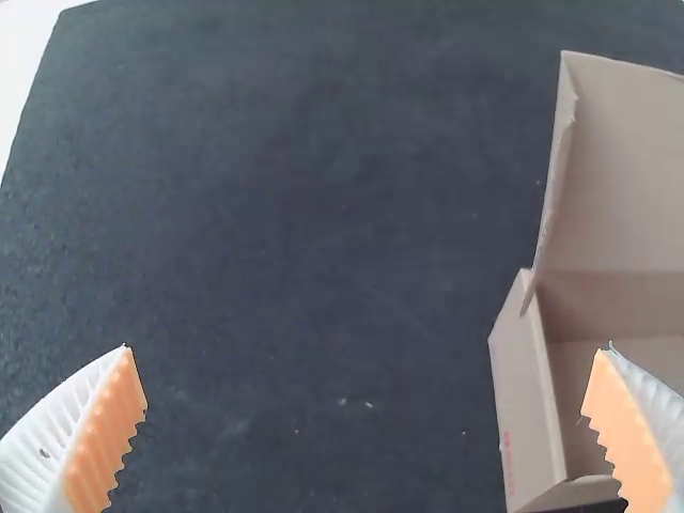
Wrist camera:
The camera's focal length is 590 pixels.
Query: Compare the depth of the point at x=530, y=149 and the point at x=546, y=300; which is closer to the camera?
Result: the point at x=546, y=300
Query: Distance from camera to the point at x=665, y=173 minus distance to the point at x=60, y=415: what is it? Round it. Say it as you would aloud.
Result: twenty centimetres
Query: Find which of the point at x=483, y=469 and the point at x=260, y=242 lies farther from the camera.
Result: the point at x=260, y=242
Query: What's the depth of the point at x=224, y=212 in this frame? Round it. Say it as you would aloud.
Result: forty-five centimetres
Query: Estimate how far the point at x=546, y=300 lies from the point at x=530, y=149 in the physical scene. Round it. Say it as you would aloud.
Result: twenty-one centimetres
